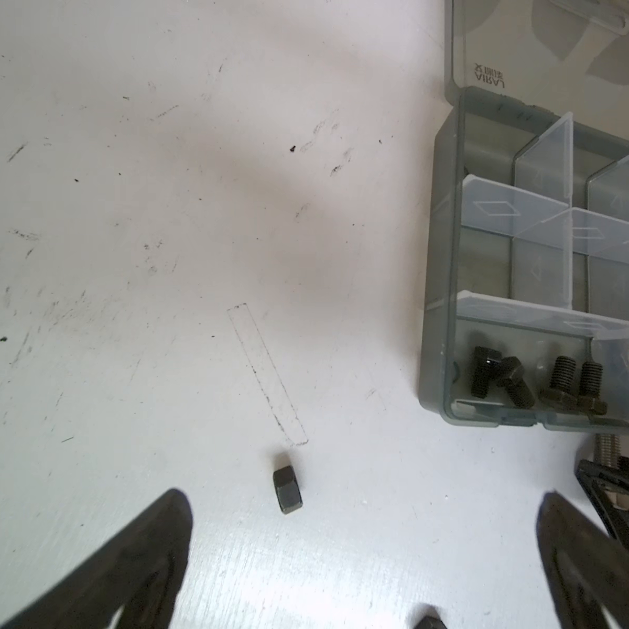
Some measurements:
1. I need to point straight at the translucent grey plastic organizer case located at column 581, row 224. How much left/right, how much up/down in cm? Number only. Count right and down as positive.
(14.8, -3.1)
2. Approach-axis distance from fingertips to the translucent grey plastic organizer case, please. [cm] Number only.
17.8
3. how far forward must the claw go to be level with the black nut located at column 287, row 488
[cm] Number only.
7.1
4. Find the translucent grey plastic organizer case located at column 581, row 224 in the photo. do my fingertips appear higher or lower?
lower
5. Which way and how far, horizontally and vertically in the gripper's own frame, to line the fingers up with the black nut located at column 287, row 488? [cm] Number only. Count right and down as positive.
(-4.3, 8.1)
